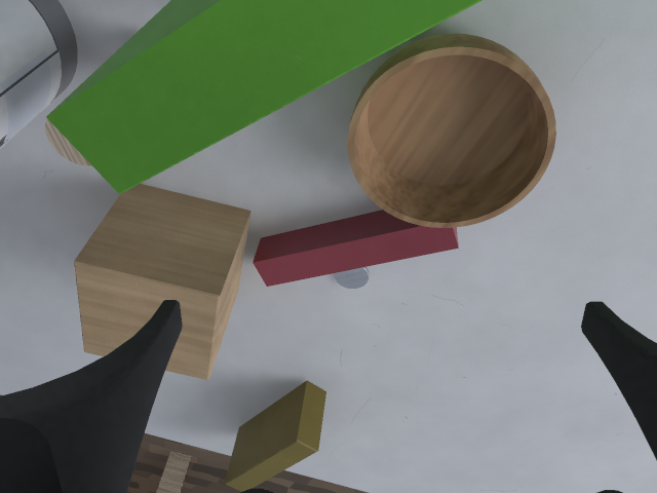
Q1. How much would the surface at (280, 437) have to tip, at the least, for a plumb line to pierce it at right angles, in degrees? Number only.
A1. 90

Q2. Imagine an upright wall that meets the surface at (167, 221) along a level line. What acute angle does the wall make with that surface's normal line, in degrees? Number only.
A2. 90

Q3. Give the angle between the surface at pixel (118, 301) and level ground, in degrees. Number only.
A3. 0

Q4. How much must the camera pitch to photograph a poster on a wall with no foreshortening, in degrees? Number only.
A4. 50

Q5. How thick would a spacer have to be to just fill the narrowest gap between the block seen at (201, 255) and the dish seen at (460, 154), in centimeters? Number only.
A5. 6.8

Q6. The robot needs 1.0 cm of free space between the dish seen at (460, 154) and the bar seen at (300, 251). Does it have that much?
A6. no

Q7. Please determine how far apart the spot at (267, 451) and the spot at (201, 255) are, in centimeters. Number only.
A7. 16.7

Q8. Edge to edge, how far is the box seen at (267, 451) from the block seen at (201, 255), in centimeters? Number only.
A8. 8.5

